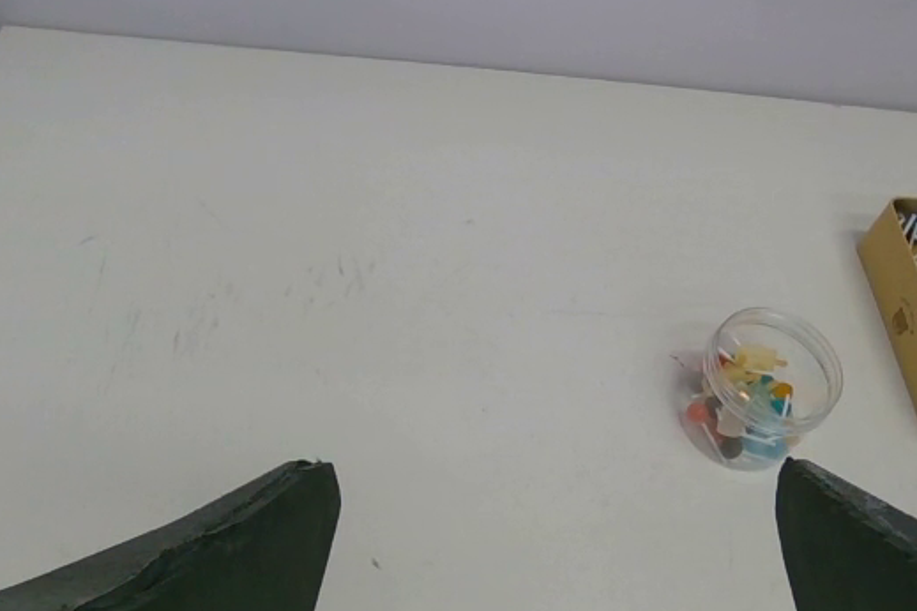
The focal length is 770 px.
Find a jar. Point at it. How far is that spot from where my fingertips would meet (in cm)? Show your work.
Where the fingertips would meet: at (552, 478), depth ≈ 14.9 cm
Jar: at (765, 394), depth ≈ 45.9 cm
Ahead = object depth - fingertip depth = 45.9 - 14.9 = 31.0 cm
Right of the fingertips ≈ 12.4 cm
Down from the fingertips ≈ -1.1 cm
Straight-line distance = √(ahead² + right² + down²) = √(31.0² + 12.4² + (-1.1)²) = 33.4 cm
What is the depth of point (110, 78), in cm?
57.4
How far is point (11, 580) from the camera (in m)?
0.376
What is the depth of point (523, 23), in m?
0.624
